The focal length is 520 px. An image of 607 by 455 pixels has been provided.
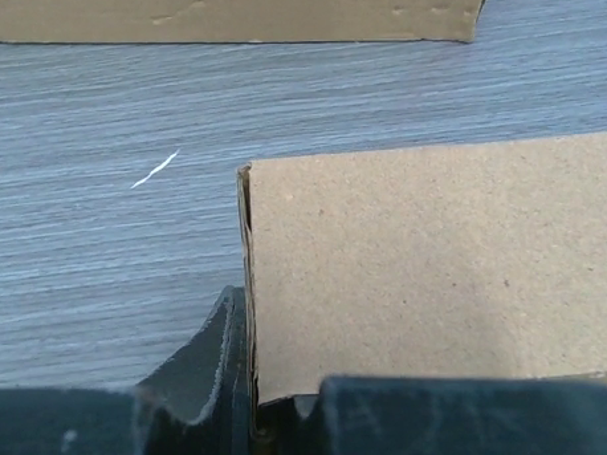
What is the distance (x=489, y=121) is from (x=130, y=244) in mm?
156

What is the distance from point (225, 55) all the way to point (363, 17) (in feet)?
0.218

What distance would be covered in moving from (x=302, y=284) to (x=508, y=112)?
175 mm

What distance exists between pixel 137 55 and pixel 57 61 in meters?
0.040

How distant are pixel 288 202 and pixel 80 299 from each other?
0.128m

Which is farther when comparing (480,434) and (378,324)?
(378,324)

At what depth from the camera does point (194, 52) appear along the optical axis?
0.252m

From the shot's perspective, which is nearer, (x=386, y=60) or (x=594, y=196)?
(x=594, y=196)

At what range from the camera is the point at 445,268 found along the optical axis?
3.36 inches

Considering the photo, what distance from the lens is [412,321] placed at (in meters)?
0.080

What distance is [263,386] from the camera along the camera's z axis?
0.248ft

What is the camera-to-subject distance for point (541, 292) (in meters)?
0.083

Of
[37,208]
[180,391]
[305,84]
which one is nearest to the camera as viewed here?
[180,391]

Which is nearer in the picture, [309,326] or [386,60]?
[309,326]

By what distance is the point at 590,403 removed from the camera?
0.035m

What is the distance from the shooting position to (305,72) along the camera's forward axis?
0.242 meters

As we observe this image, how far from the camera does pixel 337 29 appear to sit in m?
0.245

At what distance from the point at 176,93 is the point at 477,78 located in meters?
0.135

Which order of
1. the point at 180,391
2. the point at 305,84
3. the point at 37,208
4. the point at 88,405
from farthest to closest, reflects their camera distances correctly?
the point at 305,84 > the point at 37,208 > the point at 180,391 > the point at 88,405

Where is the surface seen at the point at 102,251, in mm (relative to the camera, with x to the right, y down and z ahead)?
(-78, 9, 199)

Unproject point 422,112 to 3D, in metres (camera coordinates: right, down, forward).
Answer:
(0.051, -0.049, 0.228)

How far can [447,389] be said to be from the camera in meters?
0.035

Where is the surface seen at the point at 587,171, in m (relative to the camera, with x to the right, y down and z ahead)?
(0.051, -0.010, 0.097)
